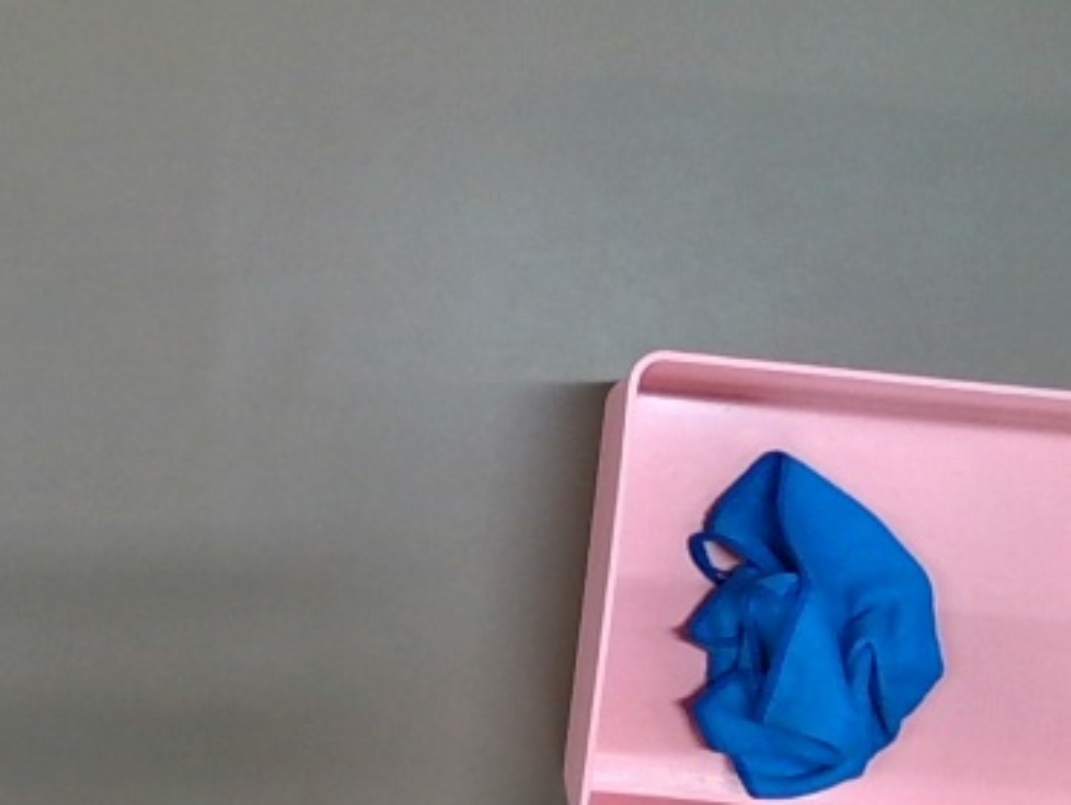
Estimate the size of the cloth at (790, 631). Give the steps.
True size ≈ 14.6 cm
Edges: (695, 536), (895, 736)
Size in the image = √((895 - 695)² + (736 - 536)²) = 283 px
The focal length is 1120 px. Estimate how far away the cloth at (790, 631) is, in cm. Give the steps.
Distance = focal length · true size / size in the image = 1120 · 14.6 / 283 = 57.8 cm
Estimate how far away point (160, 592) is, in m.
0.604
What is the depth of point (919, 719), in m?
0.603
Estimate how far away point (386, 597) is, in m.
0.602
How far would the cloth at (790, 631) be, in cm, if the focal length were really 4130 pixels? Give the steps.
Distance = focal length · true size / size in the image = 4130 · 14.6 / 283 = 213.1 cm
